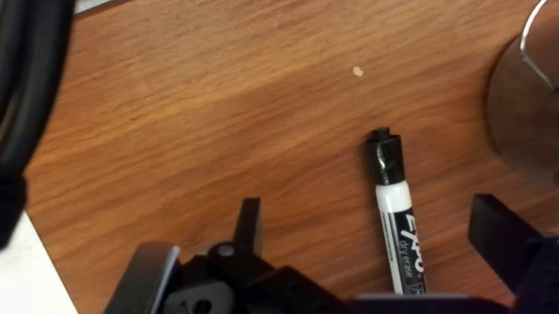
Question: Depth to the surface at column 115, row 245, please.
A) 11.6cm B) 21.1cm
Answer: B

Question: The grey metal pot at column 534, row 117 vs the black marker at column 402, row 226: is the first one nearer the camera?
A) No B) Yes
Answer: B

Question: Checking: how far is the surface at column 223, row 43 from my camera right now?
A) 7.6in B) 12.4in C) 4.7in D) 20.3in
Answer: A

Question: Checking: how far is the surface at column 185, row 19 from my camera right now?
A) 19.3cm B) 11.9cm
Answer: A

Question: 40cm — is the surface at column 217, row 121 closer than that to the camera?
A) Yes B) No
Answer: A

